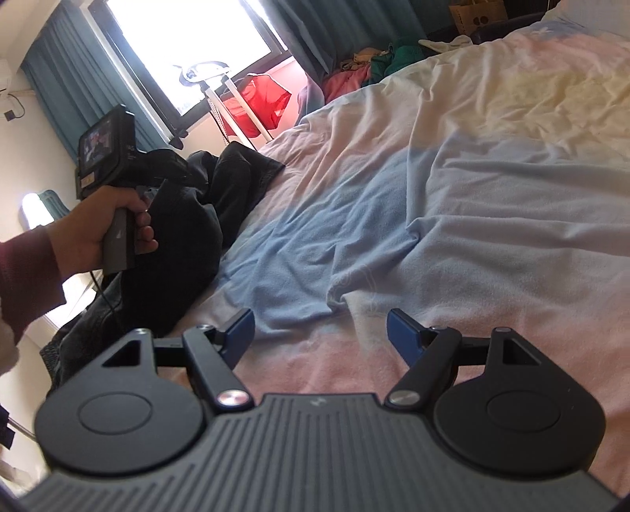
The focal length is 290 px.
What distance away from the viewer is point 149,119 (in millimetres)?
1566

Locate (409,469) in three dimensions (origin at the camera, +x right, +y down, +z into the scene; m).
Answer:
(0.015, 0.037, 0.037)

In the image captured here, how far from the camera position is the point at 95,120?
1.492 meters

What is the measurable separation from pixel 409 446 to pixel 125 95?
2182 mm

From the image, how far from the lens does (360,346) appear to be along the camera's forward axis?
0.181 m

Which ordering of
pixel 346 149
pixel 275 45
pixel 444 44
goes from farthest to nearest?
pixel 275 45 → pixel 444 44 → pixel 346 149

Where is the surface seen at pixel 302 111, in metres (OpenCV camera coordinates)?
(-0.091, -0.659, 1.339)

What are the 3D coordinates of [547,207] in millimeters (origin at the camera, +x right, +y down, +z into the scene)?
(171, -29, 173)

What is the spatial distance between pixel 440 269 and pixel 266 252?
200 millimetres

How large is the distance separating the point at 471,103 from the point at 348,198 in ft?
0.865

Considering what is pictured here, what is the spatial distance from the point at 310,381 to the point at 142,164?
0.290 meters

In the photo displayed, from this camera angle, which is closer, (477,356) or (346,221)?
(477,356)

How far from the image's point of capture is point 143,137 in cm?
160.4

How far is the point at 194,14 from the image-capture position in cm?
134.6

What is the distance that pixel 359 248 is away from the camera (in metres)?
0.262

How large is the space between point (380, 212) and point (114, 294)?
36.7 cm

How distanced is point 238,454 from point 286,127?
154.6 centimetres

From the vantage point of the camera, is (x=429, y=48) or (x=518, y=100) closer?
(x=518, y=100)

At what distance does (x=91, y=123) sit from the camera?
58.95 inches

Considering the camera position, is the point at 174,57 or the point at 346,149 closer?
the point at 346,149

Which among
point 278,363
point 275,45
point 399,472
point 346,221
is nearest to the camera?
point 399,472

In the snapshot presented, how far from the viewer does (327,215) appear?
341 millimetres

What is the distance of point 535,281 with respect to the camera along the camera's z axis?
0.141 m
